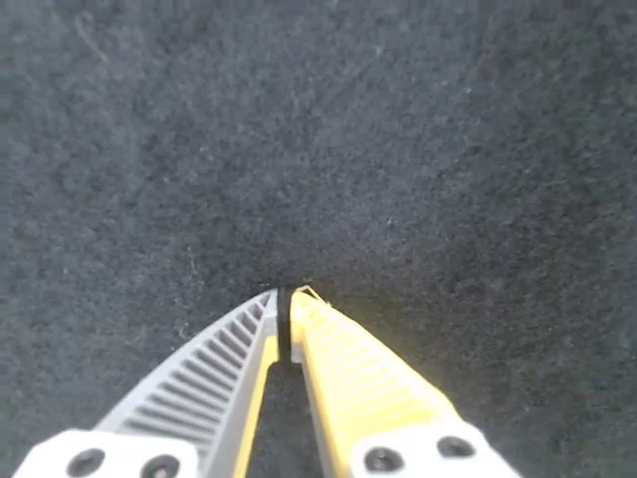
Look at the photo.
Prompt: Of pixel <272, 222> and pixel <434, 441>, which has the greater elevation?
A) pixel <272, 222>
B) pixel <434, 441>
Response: B

